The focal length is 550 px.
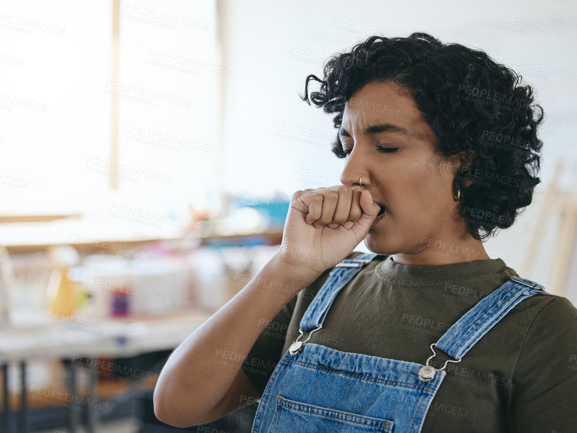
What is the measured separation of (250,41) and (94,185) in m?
1.51

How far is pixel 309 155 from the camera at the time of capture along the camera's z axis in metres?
3.30

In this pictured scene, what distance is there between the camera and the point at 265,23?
152 inches

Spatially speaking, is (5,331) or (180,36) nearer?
(5,331)

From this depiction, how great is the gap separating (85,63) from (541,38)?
2.86 metres

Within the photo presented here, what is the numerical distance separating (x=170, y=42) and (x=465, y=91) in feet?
11.5

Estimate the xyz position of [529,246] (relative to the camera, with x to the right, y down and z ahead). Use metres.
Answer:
(0.98, 0.12, 2.22)

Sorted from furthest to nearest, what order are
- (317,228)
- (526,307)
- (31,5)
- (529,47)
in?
(31,5) → (529,47) → (317,228) → (526,307)

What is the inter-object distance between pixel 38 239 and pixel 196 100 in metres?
1.77

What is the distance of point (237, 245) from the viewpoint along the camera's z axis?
3349mm

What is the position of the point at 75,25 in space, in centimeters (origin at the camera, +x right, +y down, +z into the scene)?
(-142, -127, 371)

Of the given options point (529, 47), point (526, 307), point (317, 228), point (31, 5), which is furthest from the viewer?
point (31, 5)

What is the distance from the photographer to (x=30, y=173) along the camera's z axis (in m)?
3.53

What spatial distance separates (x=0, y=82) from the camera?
3452 millimetres

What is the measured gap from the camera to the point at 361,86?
1039mm

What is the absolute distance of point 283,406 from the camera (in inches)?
39.0

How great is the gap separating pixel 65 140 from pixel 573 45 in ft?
9.83

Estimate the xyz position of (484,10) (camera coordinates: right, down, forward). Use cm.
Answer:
(85, -89, 236)

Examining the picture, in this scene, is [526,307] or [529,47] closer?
[526,307]

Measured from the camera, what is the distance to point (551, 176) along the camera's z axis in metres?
2.22

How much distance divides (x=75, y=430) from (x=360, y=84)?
2206mm

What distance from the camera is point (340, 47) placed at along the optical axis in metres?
3.10
